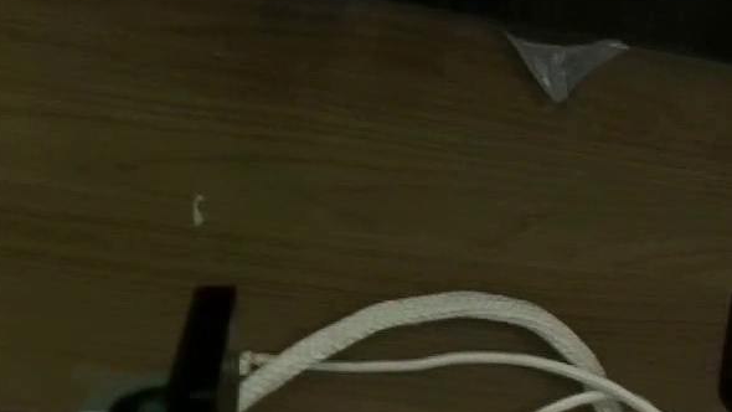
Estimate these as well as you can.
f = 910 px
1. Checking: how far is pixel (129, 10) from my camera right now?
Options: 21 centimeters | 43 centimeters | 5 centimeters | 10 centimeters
43 centimeters
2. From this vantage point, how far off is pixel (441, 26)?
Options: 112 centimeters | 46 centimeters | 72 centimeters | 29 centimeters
46 centimeters
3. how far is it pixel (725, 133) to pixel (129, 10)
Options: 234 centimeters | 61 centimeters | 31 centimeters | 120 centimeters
31 centimeters
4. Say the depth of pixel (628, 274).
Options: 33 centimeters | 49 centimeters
49 centimeters
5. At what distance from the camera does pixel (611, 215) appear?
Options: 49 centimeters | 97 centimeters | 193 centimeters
49 centimeters
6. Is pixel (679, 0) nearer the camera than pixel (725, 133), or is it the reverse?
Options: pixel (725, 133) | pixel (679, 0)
pixel (725, 133)
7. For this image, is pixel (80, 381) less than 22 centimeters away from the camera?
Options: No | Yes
No
